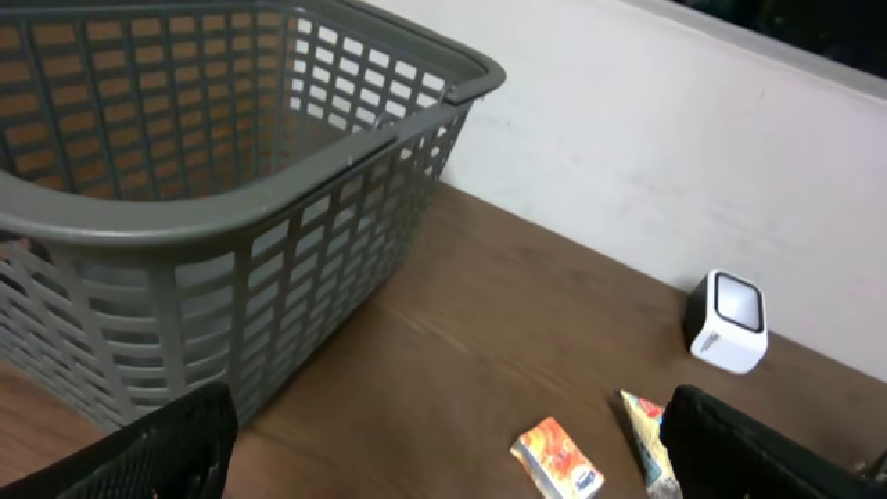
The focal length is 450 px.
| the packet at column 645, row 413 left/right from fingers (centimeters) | 20.1 to the right |
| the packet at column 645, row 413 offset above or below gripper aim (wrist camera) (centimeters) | 27.7 down |
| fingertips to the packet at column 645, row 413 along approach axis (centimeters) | 26.5 |
